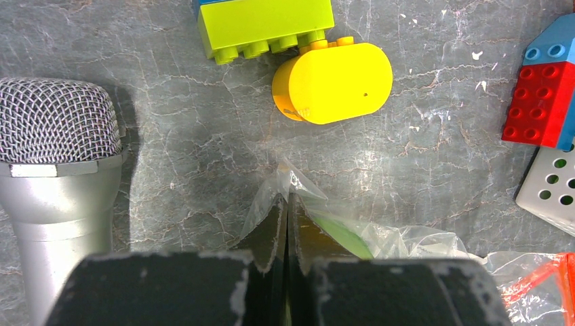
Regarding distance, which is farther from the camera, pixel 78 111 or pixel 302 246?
pixel 78 111

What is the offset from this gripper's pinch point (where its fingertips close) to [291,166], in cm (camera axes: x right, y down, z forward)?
(0.1, -1.7, 4.2)

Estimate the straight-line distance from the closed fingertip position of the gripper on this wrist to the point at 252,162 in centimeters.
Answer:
4.4

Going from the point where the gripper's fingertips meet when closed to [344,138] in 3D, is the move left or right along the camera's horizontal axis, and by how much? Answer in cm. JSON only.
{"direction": "right", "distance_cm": 3.7}

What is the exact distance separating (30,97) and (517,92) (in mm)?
316

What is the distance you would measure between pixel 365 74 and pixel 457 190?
0.495 feet

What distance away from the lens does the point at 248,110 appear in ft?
0.571

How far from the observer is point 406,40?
0.662 feet

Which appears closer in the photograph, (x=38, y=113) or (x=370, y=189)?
(x=38, y=113)

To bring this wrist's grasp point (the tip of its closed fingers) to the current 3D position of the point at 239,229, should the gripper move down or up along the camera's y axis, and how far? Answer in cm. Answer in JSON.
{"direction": "down", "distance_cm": 2.3}

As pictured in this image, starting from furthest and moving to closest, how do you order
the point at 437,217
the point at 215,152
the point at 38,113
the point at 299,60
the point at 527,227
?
the point at 527,227 → the point at 437,217 → the point at 215,152 → the point at 299,60 → the point at 38,113

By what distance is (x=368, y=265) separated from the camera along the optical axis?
33mm

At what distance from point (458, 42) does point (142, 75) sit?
0.712 ft

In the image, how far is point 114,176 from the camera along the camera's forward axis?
126 mm

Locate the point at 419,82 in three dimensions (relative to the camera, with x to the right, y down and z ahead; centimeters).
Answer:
(9.3, -5.9, 21.2)

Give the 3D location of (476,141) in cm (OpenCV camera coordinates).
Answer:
(15.4, -1.9, 24.4)

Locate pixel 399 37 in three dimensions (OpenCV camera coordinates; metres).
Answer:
(0.074, -0.087, 0.199)

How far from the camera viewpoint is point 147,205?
0.165 metres

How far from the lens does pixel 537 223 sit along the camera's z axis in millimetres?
296

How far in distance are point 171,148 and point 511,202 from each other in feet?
0.989

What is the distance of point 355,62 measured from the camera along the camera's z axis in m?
0.157

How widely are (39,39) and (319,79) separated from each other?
0.133 metres

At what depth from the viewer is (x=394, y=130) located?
213 mm

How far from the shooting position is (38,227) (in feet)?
0.374

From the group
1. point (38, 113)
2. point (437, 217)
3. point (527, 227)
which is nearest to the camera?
point (38, 113)

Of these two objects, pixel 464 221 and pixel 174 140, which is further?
pixel 464 221

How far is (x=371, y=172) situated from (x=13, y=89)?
19.4 cm
